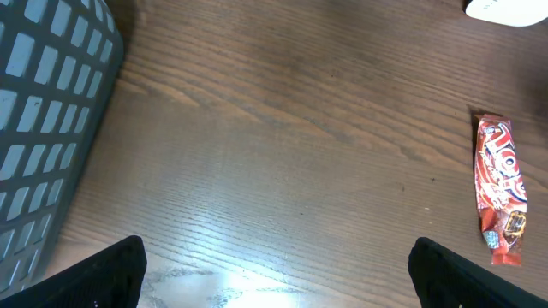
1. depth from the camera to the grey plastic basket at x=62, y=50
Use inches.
8.0 inches, roughly.
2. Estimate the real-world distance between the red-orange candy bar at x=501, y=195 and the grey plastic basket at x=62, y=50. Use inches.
Roughly 17.9 inches.
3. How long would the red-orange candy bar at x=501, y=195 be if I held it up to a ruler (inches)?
7.0 inches or so.
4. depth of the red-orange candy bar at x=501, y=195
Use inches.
The camera is 12.6 inches from the red-orange candy bar at x=501, y=195.
